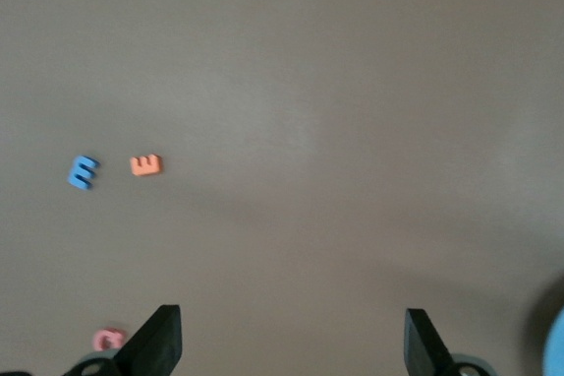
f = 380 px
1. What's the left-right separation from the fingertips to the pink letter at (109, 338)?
left by 23.8 cm
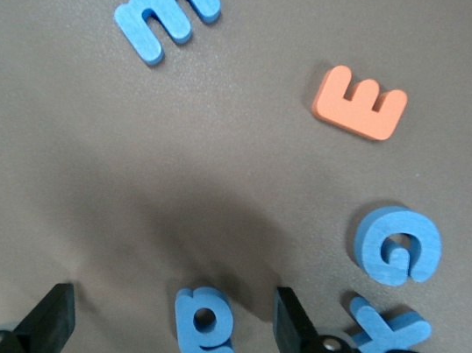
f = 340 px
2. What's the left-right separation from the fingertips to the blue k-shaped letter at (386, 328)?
right by 8.9 cm
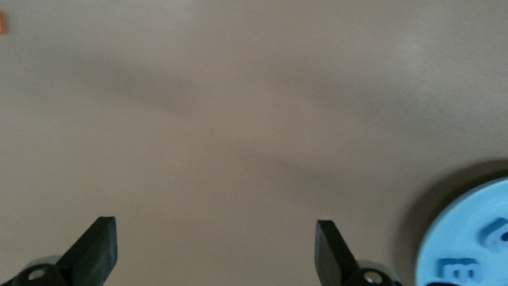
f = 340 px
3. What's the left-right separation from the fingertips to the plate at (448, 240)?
right by 21.6 cm
